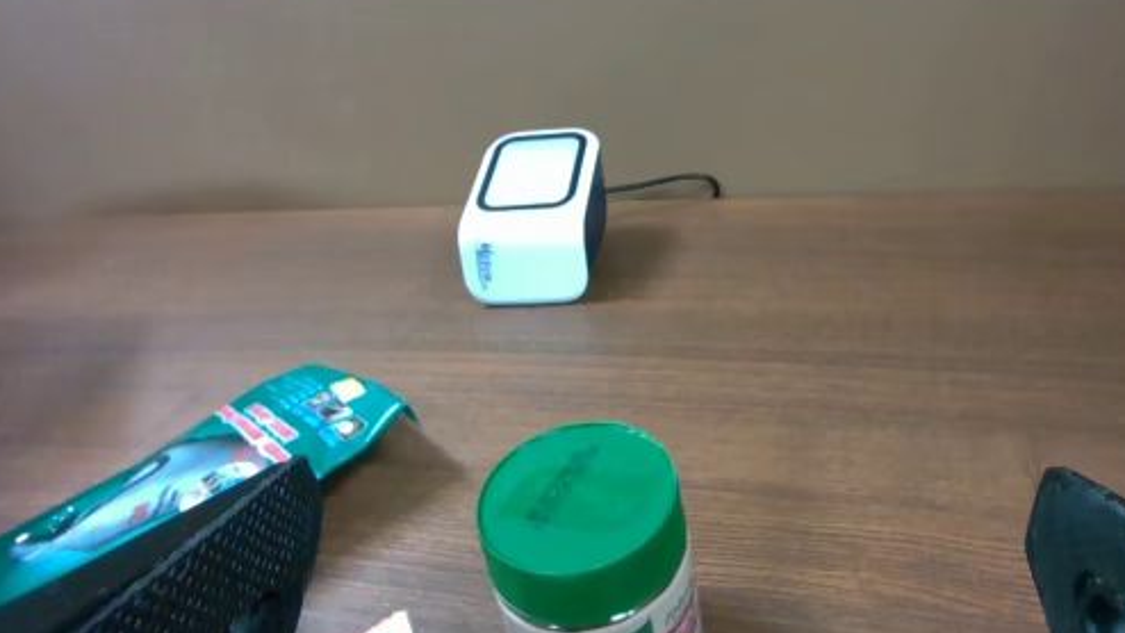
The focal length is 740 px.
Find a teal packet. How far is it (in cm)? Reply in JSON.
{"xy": [319, 413], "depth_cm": 37.1}
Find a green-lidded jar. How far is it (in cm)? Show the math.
Position in the image: (581, 515)
Endpoints: (486, 553), (685, 526)
Size in the image = sqrt((685 - 486)**2 + (553 - 526)**2) = 201 px
True size ~ 6.0 cm
Depth = focal length * true size / size in the image = 740 * 6.0 / 201 = 22.1 cm
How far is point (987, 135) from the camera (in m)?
0.575
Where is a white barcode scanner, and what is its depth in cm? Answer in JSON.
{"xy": [531, 224], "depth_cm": 49.7}
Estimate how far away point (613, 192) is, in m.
0.655
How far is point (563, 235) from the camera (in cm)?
49.2
